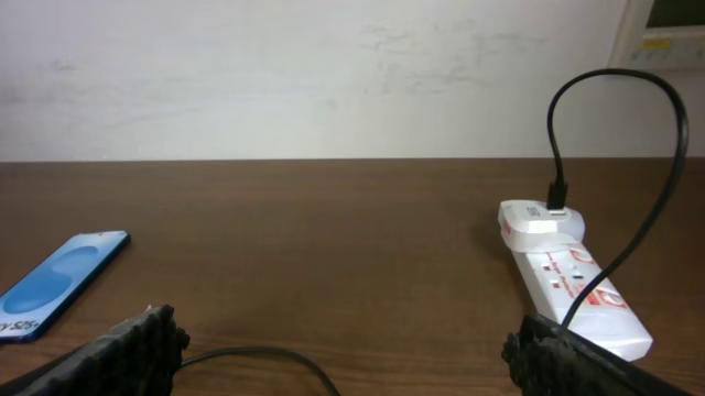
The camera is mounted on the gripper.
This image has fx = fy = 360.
### How much more forward travel do the fingers need to be level with the phone?
[A] 20.3 centimeters
[B] 9.9 centimeters
A

### Could you tell me how far to the left or right the phone is from the fingers?
[A] right by 30.4 centimeters
[B] left by 30.4 centimeters
B

